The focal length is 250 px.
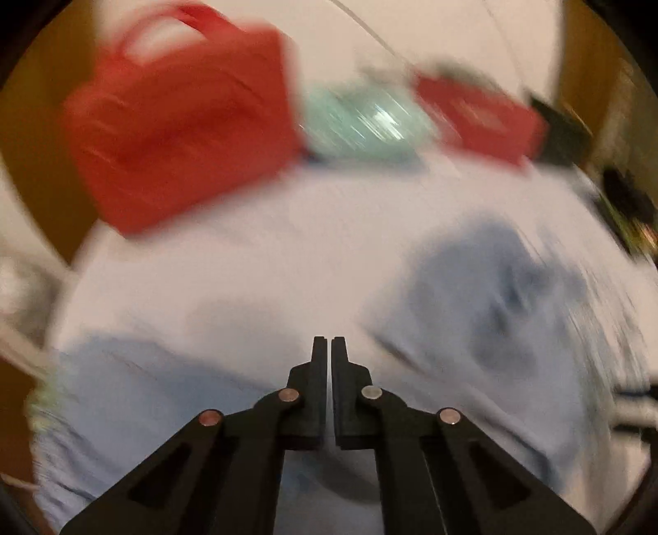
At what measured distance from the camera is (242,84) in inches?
7.82

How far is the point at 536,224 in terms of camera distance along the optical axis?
0.294 m

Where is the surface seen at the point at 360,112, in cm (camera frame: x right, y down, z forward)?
(4.4, -23.0, 29.3)

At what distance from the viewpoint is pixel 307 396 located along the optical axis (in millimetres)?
83

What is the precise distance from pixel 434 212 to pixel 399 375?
21.3 centimetres

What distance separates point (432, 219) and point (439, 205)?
37mm

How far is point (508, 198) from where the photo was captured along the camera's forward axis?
327mm

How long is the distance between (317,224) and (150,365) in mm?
235

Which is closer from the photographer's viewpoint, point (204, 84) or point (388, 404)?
point (388, 404)

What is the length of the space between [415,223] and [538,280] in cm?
17.8

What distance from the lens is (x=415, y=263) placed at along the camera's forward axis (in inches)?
9.81

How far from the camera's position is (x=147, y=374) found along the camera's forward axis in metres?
0.182

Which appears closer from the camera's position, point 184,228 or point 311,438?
point 311,438

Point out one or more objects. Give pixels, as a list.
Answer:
- blue garment (123, 391)

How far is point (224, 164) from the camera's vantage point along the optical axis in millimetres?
262

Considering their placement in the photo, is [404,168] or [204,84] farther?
[404,168]

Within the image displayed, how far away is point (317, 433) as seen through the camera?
6.6 centimetres

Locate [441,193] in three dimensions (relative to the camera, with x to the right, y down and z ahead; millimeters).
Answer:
(162, -124, 323)
